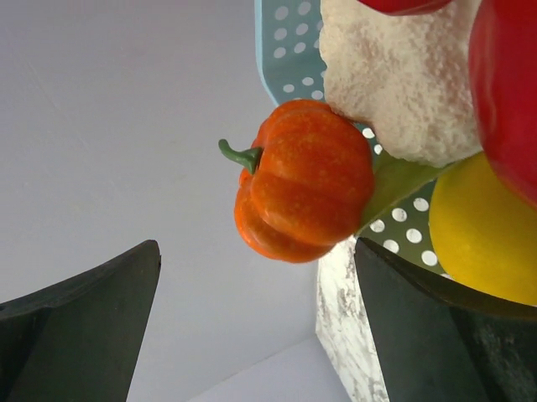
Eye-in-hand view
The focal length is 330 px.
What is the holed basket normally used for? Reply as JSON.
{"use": "holding or storing items"}
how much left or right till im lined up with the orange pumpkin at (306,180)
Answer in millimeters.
Roughly 19 millimeters to the right.
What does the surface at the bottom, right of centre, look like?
It is a pale surface with a mottled, marble-like pattern.
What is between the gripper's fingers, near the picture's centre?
It is a small orange pumpkin with a green stem.
